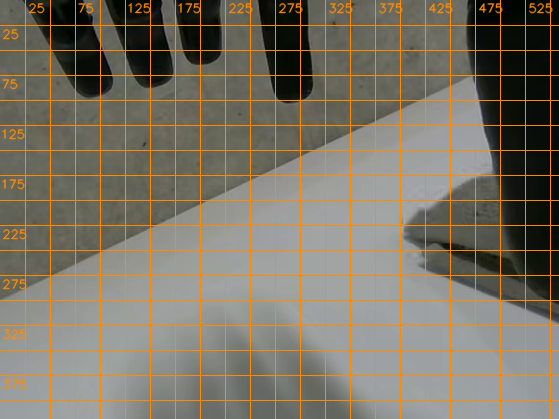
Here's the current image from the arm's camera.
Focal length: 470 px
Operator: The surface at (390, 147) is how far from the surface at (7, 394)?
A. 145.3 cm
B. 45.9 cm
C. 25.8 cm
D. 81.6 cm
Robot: B. 45.9 cm
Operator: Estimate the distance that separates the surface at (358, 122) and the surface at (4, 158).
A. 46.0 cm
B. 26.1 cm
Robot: A. 46.0 cm
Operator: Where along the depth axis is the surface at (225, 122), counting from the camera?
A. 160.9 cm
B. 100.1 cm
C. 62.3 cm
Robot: C. 62.3 cm
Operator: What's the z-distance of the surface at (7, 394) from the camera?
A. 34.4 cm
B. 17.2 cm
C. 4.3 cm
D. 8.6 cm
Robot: A. 34.4 cm
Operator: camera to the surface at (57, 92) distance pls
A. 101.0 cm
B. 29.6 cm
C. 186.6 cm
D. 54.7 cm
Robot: D. 54.7 cm
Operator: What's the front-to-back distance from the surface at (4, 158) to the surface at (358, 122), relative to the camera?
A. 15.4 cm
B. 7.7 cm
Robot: A. 15.4 cm
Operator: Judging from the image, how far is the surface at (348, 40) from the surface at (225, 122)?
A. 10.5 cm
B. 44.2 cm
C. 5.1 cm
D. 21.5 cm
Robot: D. 21.5 cm
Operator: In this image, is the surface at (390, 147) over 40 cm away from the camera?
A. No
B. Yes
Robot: B. Yes
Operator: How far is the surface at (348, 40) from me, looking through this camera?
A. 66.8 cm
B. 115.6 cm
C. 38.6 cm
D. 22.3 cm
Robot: A. 66.8 cm
